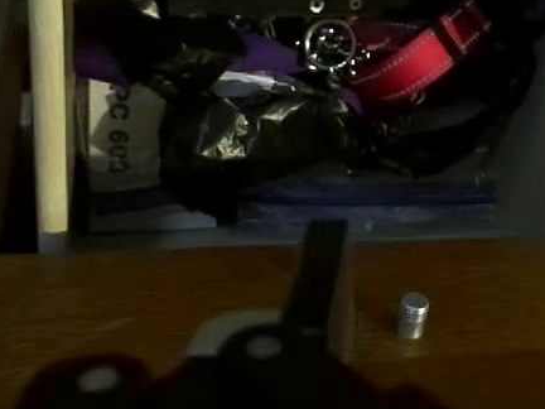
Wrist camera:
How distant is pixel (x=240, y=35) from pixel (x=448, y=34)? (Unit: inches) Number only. 4.7
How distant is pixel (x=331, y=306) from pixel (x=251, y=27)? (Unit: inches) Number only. 17.0
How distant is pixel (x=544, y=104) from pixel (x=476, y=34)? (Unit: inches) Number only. 2.6
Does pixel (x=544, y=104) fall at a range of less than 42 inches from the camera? Yep
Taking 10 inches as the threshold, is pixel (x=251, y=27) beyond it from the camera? Yep
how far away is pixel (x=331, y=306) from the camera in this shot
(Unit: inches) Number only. 5.1
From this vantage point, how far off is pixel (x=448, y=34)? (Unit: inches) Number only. 20.4
